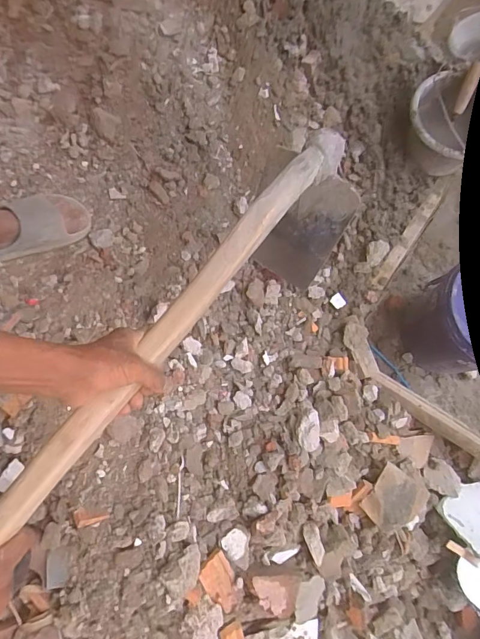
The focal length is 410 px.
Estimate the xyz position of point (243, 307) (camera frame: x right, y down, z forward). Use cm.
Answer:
(0.8, -2.7, 94.9)

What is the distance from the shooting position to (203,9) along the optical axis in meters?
0.847

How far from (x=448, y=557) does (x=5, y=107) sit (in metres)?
1.505

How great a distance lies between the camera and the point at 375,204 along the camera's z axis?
1113 millimetres

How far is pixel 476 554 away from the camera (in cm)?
101.1

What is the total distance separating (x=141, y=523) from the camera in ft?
2.445

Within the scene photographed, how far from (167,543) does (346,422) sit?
46.2 centimetres

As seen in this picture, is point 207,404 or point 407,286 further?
point 407,286

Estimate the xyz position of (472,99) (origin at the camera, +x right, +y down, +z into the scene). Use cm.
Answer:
(58.5, -55.3, 104.1)

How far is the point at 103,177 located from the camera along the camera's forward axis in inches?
34.83

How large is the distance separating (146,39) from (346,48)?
483mm

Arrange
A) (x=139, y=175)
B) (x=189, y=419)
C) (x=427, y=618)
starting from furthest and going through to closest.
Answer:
(x=427, y=618) → (x=139, y=175) → (x=189, y=419)

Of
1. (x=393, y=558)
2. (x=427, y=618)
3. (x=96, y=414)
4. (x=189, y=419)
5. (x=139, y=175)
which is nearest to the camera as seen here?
(x=96, y=414)

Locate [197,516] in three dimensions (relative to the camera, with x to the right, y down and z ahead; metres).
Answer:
(-0.081, 0.378, 0.795)

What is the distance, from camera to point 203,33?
86.0cm

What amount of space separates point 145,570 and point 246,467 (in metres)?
0.257

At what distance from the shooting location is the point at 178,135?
90.2 cm

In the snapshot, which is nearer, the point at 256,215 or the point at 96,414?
the point at 96,414

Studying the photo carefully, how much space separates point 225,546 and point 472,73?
4.011 ft

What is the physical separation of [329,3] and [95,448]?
1092 millimetres

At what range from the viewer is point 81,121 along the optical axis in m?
0.867

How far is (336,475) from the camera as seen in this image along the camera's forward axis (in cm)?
90.0

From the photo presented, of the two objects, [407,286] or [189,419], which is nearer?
[189,419]
